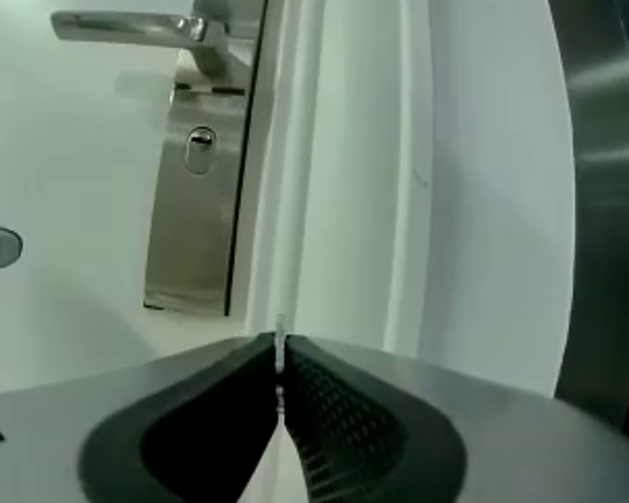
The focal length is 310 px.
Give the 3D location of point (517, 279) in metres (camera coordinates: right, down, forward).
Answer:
(0.180, 0.030, 0.261)

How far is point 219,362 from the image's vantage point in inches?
3.59

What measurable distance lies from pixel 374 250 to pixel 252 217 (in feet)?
0.32

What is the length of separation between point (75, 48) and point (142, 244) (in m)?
0.20

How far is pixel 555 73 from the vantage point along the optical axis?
0.26 metres

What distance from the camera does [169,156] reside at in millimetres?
221

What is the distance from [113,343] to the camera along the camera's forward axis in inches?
9.24

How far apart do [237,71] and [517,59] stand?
27.4cm

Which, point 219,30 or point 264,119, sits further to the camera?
point 264,119

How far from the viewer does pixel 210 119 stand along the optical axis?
0.22m

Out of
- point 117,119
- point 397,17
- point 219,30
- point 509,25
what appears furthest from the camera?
point 509,25

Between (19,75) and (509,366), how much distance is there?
540mm

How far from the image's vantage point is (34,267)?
21.7 cm

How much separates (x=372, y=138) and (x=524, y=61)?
20.7 centimetres

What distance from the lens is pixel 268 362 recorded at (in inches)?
4.18

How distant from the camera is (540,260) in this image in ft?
0.87

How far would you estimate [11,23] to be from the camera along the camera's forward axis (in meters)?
0.18

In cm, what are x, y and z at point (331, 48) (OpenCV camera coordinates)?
(1.5, -15.2, 20.7)

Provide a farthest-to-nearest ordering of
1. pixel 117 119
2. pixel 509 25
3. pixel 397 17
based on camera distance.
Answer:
pixel 509 25, pixel 117 119, pixel 397 17

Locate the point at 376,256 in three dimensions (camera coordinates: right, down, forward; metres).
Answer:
(0.042, 0.004, 0.212)

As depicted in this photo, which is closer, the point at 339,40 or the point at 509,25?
the point at 339,40

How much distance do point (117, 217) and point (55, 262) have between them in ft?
0.24

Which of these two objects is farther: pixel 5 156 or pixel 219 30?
pixel 5 156
